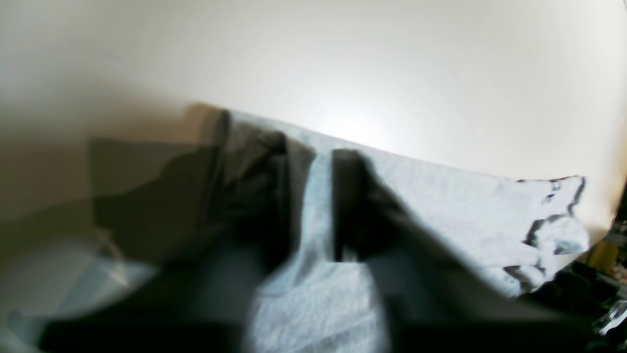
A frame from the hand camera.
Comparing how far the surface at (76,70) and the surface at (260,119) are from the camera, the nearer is the surface at (76,70).
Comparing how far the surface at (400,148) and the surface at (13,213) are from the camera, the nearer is the surface at (13,213).
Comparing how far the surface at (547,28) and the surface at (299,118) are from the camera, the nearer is the surface at (299,118).
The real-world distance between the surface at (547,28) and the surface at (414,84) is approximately 184 millimetres.
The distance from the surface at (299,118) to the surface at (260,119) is 21 millimetres.
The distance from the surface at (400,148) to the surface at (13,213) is 184 millimetres.
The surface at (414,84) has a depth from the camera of 167 millimetres.
